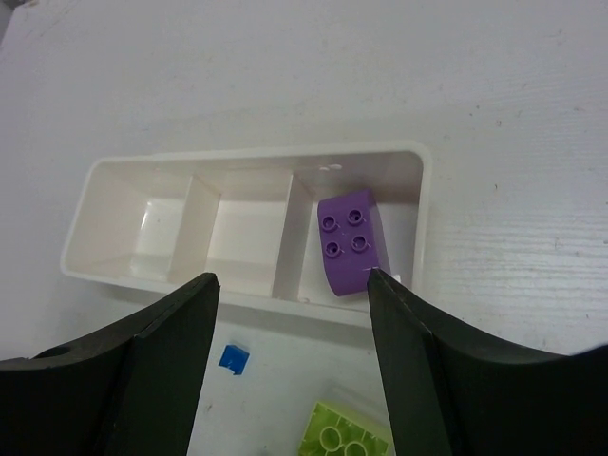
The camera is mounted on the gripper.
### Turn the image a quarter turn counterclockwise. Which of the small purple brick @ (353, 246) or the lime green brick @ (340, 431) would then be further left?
the small purple brick

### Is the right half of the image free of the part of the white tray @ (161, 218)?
yes

